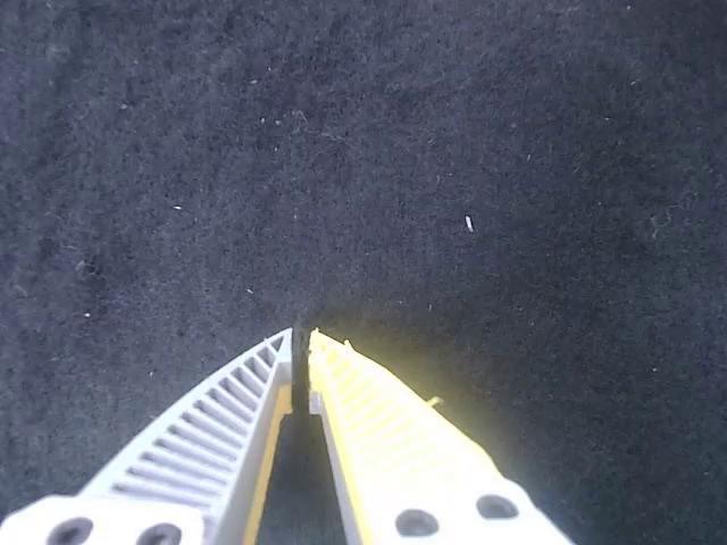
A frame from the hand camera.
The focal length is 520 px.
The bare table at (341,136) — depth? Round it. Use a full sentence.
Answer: The camera sees the bare table at (341,136) at a depth of 14 cm.
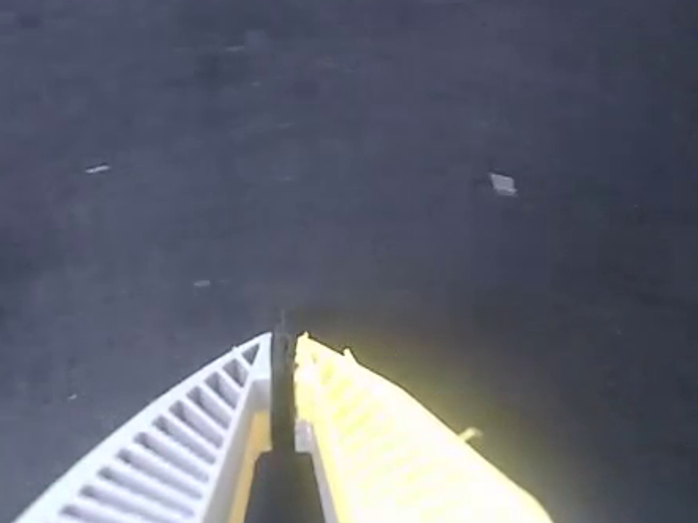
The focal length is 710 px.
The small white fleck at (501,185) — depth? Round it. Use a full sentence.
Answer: The camera sees the small white fleck at (501,185) at a depth of 14 cm.
